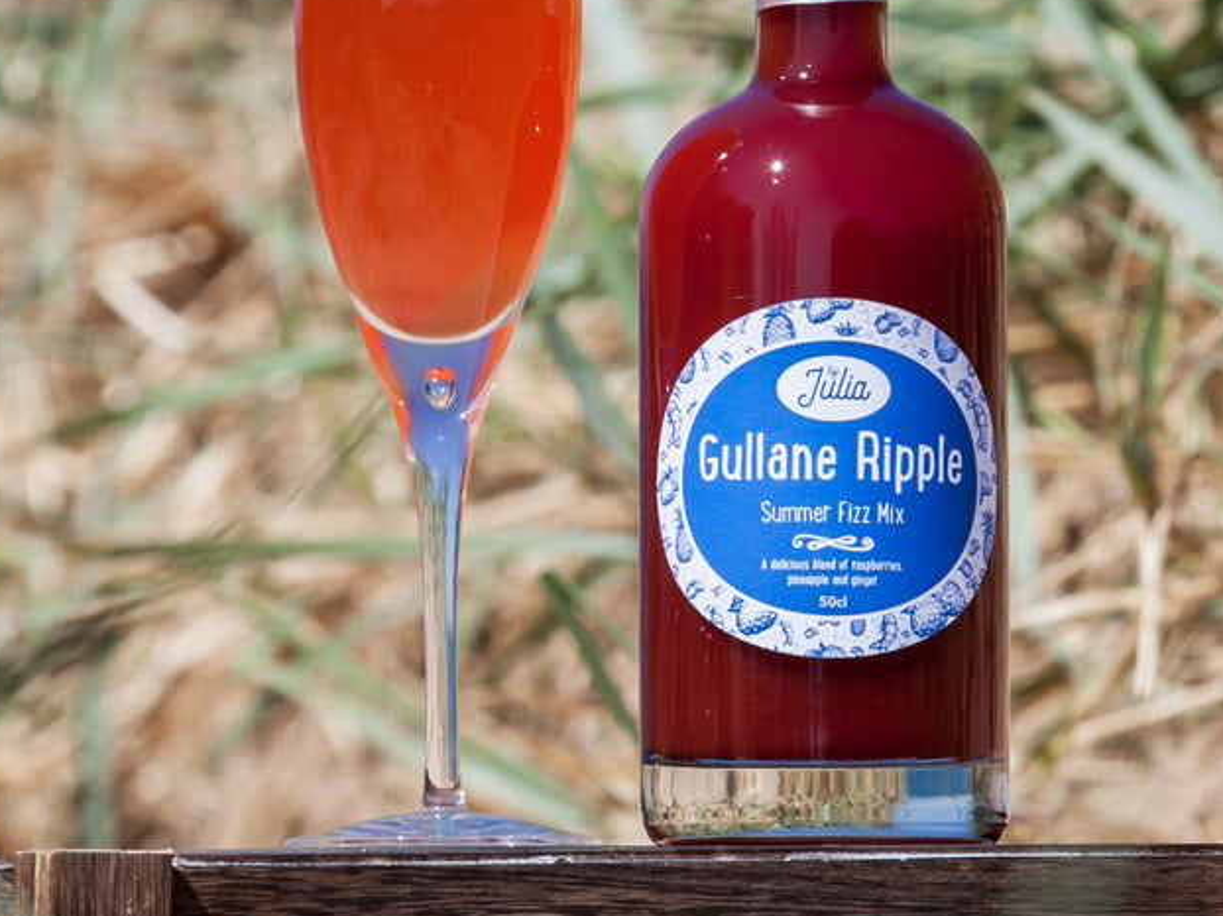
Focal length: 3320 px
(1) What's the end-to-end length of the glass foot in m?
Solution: The overall length of the glass foot works out to 0.069 m.
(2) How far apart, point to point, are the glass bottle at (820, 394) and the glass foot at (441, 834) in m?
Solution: The Euclidean distance from the glass bottle at (820, 394) to the glass foot at (441, 834) measures 0.129 m.
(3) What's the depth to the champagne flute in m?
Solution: The champagne flute appears at a camera distance of 0.757 m.
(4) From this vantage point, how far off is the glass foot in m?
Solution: Measured from the camera, the glass foot is 0.731 m away.
